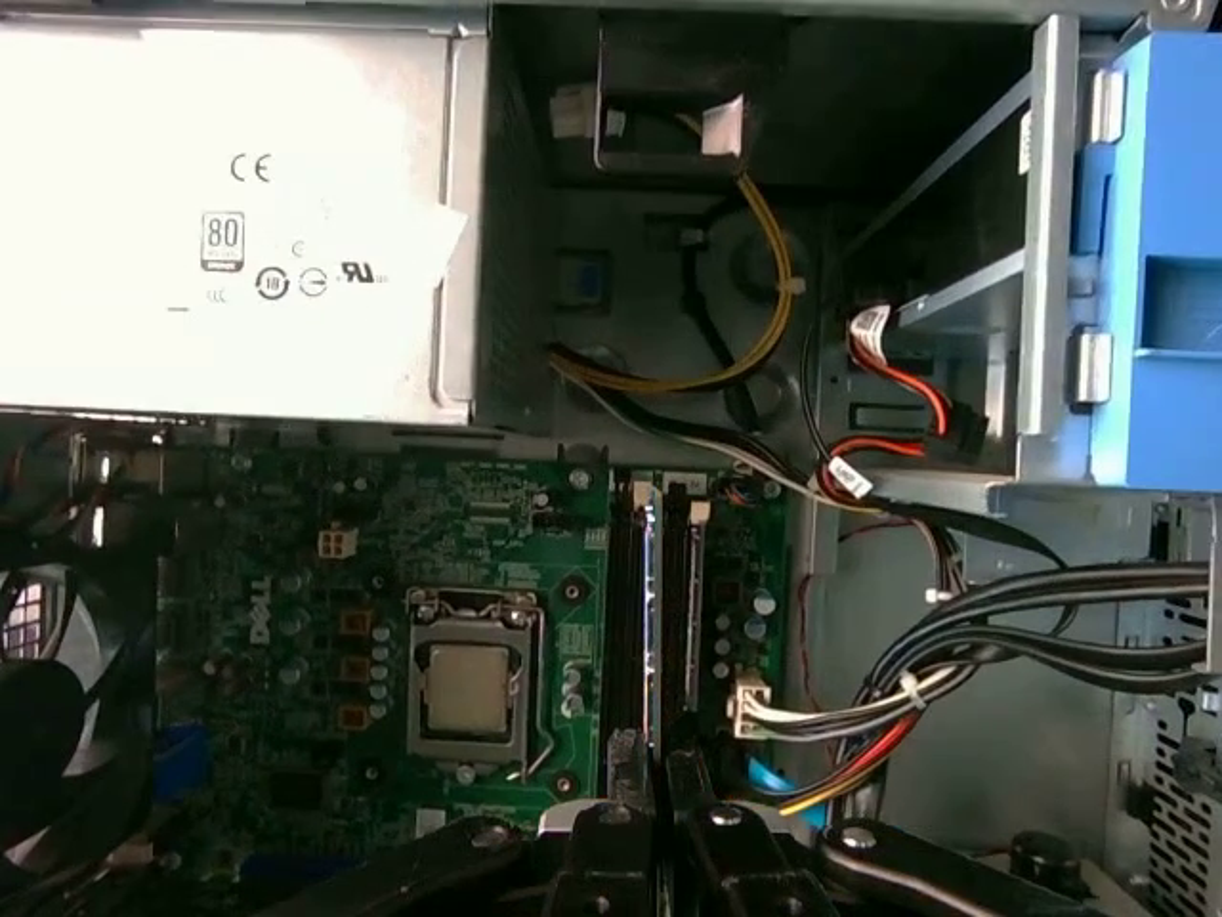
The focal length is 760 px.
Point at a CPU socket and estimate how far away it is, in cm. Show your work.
Pixel: (472, 648)
Endpoints: (469, 762), (475, 590)
Apparent size = sqrt((475 - 469)^2 + (762 - 590)^2) = 172 px
Actual size ≈ 6.6 cm
Distance from the camera = focal length * actual size / apparent size = 760 * 6.6 / 172 = 29.2 cm
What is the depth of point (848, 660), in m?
0.304
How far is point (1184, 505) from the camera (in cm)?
28.3
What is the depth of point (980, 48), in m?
0.152
